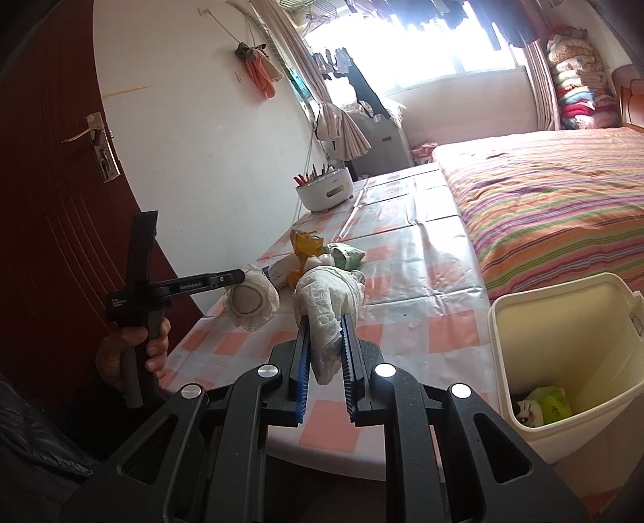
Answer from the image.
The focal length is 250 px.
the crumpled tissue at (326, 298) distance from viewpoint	11.5 cm
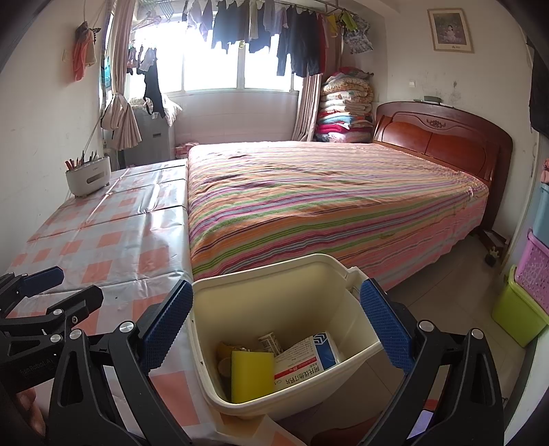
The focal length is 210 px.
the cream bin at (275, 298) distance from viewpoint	29.6 cm
